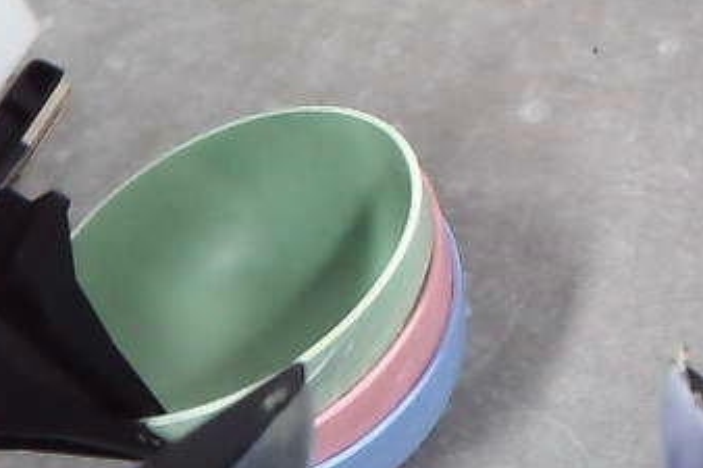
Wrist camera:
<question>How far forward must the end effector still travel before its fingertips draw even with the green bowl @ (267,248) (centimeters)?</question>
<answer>23.9</answer>
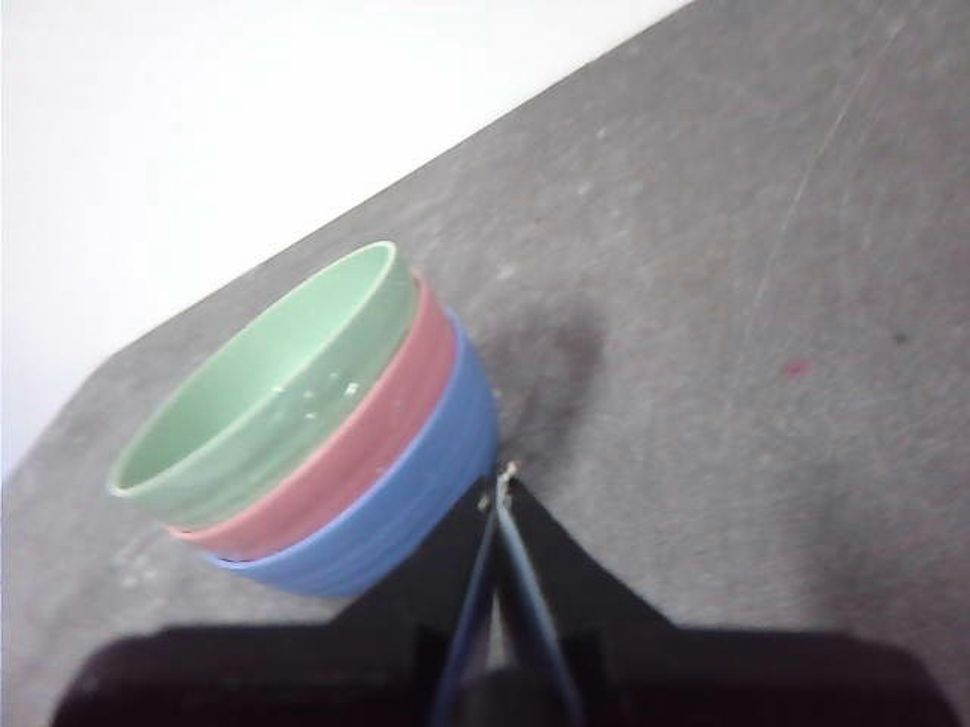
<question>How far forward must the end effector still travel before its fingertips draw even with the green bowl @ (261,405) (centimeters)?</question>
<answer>8.6</answer>
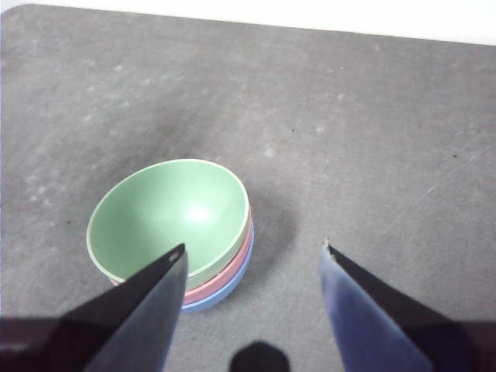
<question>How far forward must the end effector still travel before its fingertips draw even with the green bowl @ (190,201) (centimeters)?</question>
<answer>25.8</answer>
